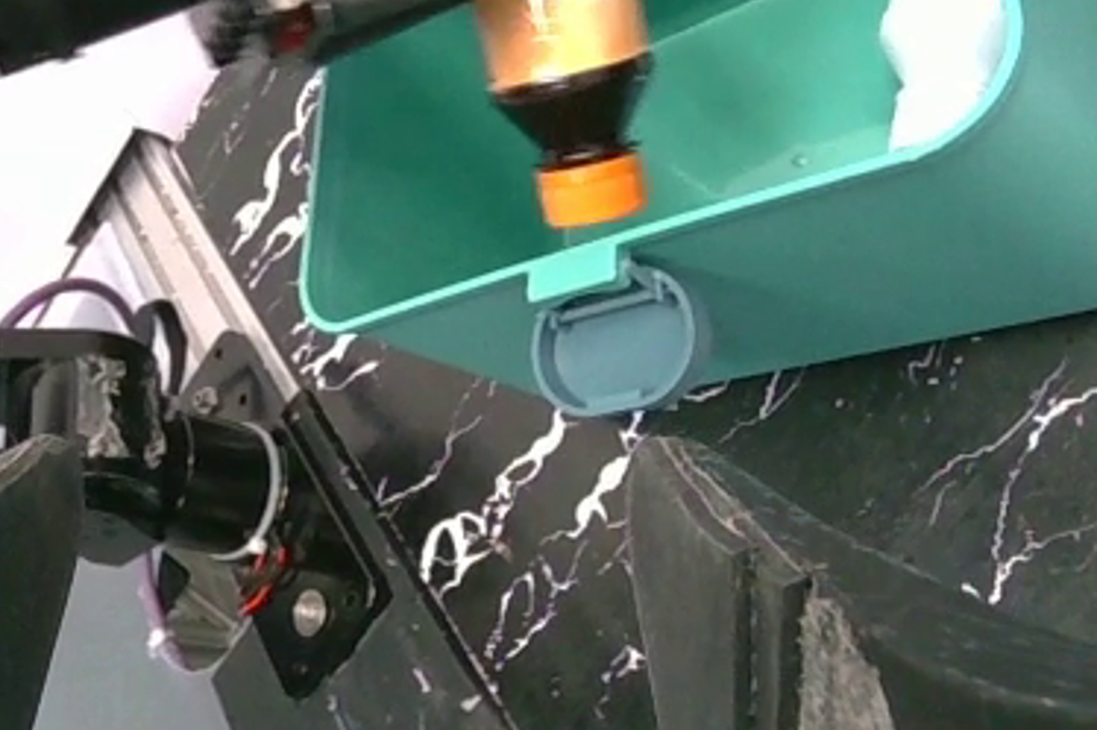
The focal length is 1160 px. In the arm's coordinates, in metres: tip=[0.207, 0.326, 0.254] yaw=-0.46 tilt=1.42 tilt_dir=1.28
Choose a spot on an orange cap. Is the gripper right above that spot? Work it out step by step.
Orange cap: at (599, 192)
Going straight down, the gripper lands at: (1032, 673)
Offset right in the image ≈ -0.043 m
Offset up in the image ≈ 0.119 m
Image right, in the arm's axes = (cos(yaw), sin(yaw)) = (cos(-0.46), sin(-0.46)) = (0.896, -0.444)
Image up, in the arm's axes = (-sin(yaw), cos(yaw)) = (0.444, 0.896)
Move = offset right · image right + offset up · image up = -0.043 · (0.896, -0.444) + 0.119 · (0.444, 0.896) = (0.014, 0.126) m
Target = tip + move = (0.207, 0.326) + (0.014, 0.126) = (0.221, 0.452) m
Length of the move = √(0.014² + 0.126²) = 0.127 m
Lined up (within 0.02 m)? 0.127 ≥ 0.02, so no
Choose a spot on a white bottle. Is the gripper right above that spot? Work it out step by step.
White bottle: at (945, 21)
Going straight down, the gripper lands at: (1032, 673)
Offset right in the image ≈ 0.035 m (measured parallel to the ground, though from here the point appears left of the landing spot)
Offset up in the image ≈ 0.164 m
Image right, in the arm's axes = (cos(yaw), sin(yaw)) = (cos(-0.46), sin(-0.46)) = (0.896, -0.444)
Image up, in the arm's axes = (-sin(yaw), cos(yaw)) = (0.444, 0.896)
Move = offset right · image right + offset up · image up = 0.035 · (0.896, -0.444) + 0.164 · (0.444, 0.896) = (0.104, 0.131) m
Target = tip + move = (0.207, 0.326) + (0.104, 0.131) = (0.311, 0.457) m
Length of the move = √(0.104² + 0.131²) = 0.167 m
Lined up (within 0.02 m)? 0.167 ≥ 0.02, so no
